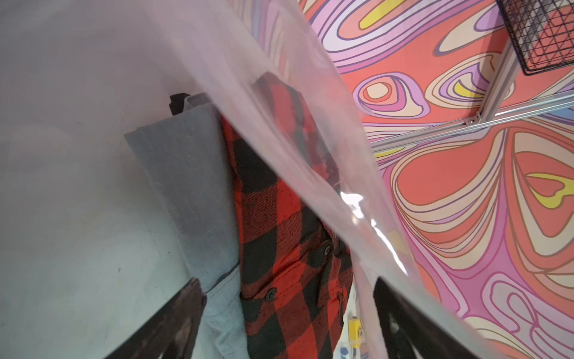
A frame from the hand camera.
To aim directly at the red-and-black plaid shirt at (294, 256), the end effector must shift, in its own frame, down.
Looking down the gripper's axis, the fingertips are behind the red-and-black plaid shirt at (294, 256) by 8.6 cm.
